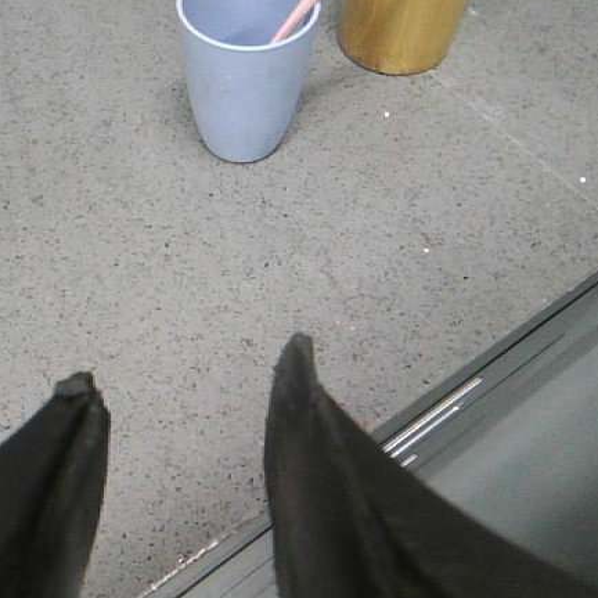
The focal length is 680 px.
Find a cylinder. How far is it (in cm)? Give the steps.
Position in the image: (402, 11)
Endpoints: (342, 20), (458, 20)
Size in pixels = 458 − 342 = 116 px
True size ≈ 7.7 cm
Distance from the camera = focal length × true size ÷ size in pixels = 680 × 7.7 ÷ 116 = 45.1 cm
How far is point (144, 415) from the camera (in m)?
0.358
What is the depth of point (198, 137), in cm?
46.2
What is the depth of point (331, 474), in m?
0.090
